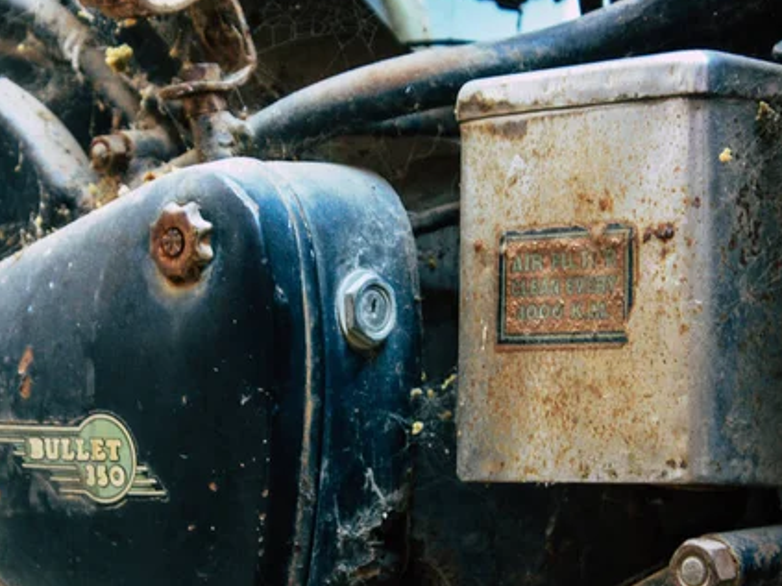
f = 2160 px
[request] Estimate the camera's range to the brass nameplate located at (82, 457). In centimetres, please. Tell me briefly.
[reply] Roughly 101.8 cm.
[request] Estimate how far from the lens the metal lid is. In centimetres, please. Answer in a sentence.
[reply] Its depth is about 90.9 cm.
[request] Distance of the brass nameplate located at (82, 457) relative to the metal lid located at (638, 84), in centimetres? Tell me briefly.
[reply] ~31.3 cm
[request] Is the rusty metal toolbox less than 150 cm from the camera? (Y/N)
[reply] Y.
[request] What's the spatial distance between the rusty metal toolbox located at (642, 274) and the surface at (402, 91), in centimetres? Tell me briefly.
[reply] About 19.1 cm, straight-line.
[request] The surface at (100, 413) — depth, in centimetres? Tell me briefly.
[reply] About 100.2 cm.
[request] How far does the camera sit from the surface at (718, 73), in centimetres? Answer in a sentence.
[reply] I'd estimate 89.8 cm.
